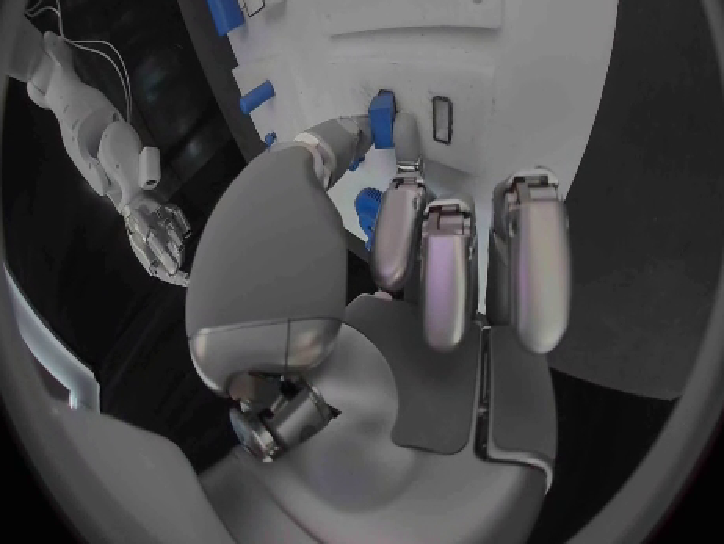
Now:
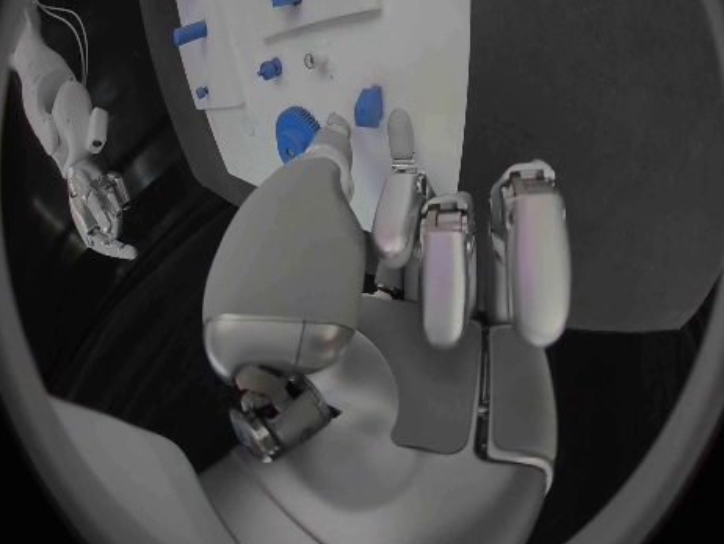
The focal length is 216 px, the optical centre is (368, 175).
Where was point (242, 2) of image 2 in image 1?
[316, 77]
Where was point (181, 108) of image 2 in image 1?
[236, 124]
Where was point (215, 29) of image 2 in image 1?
[283, 90]
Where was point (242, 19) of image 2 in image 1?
[316, 93]
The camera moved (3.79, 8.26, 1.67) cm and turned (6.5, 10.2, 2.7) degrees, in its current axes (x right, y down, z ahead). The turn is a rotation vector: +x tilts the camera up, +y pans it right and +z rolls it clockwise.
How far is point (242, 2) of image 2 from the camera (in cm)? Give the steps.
Match in image 1: (316, 77)
Lens distortion: too large to triangulate
Depth by eye ≈ 15.3 cm
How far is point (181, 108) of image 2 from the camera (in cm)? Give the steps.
Match in image 1: (236, 124)
Lens distortion: too large to triangulate
Depth by eye ≈ 33.7 cm
